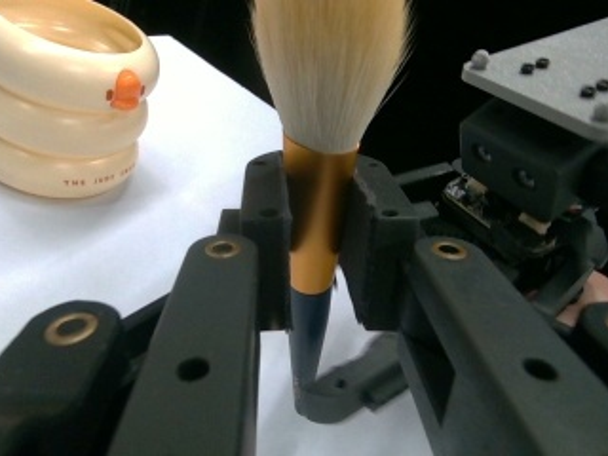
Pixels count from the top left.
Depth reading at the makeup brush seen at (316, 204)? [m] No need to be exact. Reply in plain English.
The camera depth at the makeup brush seen at (316, 204) is 0.11 m.
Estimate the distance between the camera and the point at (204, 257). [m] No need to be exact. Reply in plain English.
In this image, the depth of the point at (204, 257) is roughly 0.08 m.
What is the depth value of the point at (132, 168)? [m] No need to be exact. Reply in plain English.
The estimated depth of the point at (132, 168) from the camera is 0.29 m.
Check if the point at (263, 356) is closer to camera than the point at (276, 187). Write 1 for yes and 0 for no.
0
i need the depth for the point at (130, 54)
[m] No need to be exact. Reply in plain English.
The camera sees the point at (130, 54) at a depth of 0.23 m.
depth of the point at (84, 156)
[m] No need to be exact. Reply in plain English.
Measured from the camera, the point at (84, 156) is 0.24 m away.
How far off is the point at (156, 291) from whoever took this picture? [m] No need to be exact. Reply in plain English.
Looking through the camera, the point at (156, 291) is about 0.24 m away.
